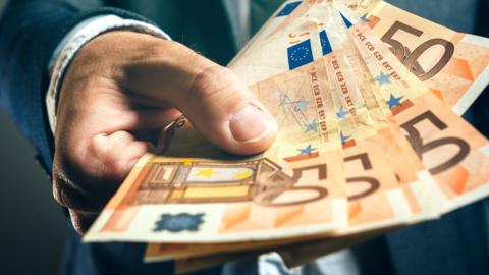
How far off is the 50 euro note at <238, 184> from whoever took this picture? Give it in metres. Approximately 0.320 metres.
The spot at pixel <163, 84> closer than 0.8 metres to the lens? Yep.
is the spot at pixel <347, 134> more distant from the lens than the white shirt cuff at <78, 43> Nope.
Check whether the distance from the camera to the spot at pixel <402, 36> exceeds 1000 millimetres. Nope.
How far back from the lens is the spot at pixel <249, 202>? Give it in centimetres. Approximately 30.7 centimetres.
